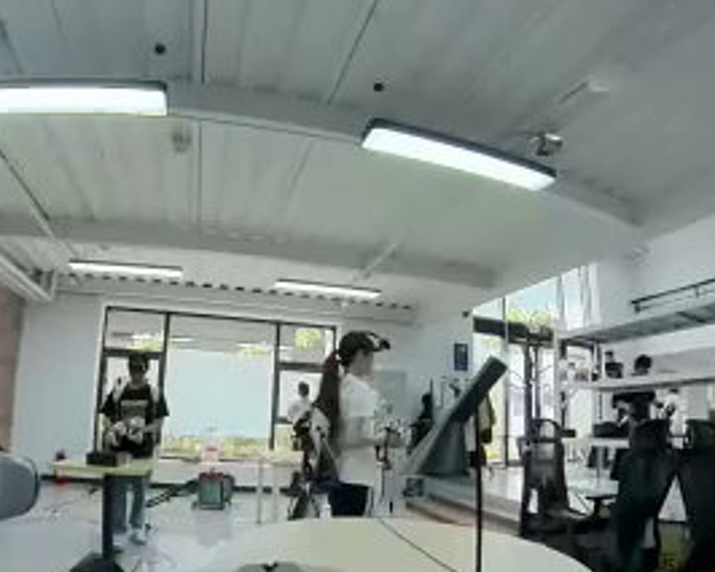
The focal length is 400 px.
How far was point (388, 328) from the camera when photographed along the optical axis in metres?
4.857

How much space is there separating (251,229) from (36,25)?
2161 millimetres

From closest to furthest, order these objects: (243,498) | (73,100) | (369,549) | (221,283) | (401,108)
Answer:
(369,549)
(73,100)
(401,108)
(243,498)
(221,283)

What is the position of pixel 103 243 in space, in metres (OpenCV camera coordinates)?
(-2.027, -0.426, 2.929)

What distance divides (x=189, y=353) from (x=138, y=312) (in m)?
0.748

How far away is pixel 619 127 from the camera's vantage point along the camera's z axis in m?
2.082

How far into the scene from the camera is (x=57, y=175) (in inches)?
91.05

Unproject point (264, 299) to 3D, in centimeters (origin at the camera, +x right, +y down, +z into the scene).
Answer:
(-103.4, 13.5, 450.7)

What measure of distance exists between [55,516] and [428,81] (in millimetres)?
3866

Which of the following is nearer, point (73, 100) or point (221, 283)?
point (73, 100)

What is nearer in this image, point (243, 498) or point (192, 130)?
point (192, 130)

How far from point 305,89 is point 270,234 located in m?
1.634

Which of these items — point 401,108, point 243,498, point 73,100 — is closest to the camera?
point 73,100

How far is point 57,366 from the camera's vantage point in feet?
11.889

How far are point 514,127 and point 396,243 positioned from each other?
4.852 feet

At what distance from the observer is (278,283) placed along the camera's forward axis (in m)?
3.712

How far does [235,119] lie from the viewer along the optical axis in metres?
1.805

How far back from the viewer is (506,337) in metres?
4.954

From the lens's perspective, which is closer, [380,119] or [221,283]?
[380,119]

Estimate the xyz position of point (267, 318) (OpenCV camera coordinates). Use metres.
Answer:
(-1.000, 0.347, 4.473)

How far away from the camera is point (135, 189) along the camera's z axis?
2589 mm

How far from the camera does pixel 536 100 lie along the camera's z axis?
1.972m

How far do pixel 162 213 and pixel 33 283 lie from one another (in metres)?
1.842
